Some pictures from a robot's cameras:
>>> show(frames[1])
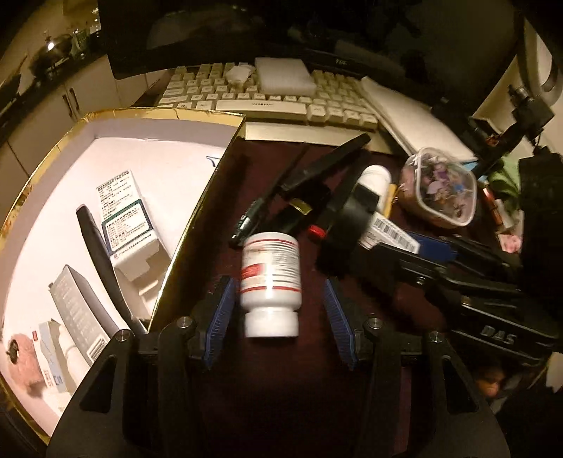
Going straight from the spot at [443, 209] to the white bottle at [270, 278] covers 0.181 m.
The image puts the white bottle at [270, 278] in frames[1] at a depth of 0.115 m.
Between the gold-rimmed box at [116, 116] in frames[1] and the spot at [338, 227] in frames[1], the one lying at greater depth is the gold-rimmed box at [116, 116] in frames[1].
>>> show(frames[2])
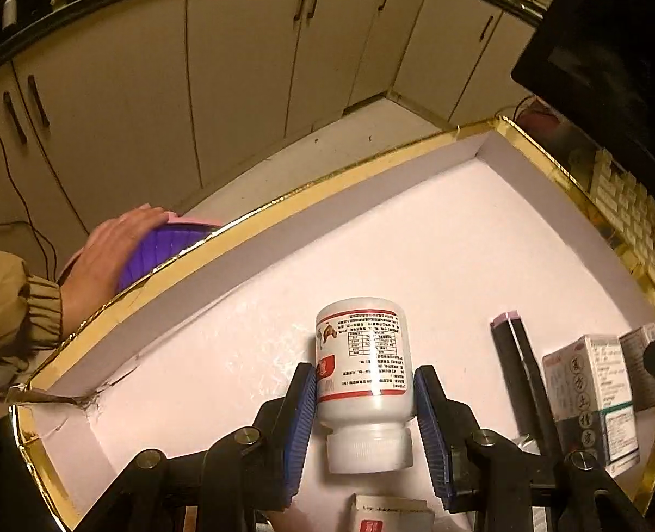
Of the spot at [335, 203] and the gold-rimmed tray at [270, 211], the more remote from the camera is the spot at [335, 203].
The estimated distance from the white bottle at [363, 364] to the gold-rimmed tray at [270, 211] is 0.065 m.
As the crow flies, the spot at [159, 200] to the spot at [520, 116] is 0.912 m.
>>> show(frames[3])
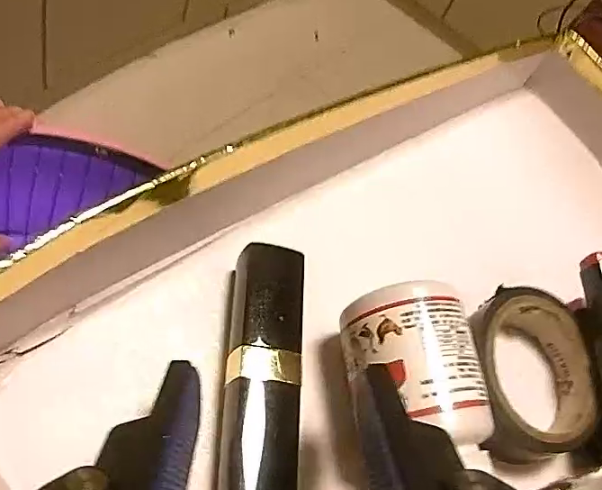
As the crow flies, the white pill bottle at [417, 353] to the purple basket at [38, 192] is 0.263 m.
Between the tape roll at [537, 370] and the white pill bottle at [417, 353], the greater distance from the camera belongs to the tape roll.
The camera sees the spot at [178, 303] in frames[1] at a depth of 0.117 m.
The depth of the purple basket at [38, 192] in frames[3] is 0.306 m.
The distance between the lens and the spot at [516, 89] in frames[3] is 0.272 m.
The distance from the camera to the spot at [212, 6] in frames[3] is 1.228 m.
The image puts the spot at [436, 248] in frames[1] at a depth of 0.134 m.
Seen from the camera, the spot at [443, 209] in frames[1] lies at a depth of 0.168 m.
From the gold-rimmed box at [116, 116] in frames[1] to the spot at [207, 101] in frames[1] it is 0.115 m.
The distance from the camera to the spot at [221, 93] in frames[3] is 1.201 m.
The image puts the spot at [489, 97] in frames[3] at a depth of 0.250 m.
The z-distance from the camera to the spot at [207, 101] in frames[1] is 0.207 m.
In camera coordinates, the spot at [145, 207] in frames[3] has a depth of 0.124 m.
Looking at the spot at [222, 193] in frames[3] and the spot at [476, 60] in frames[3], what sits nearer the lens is the spot at [222, 193] in frames[3].
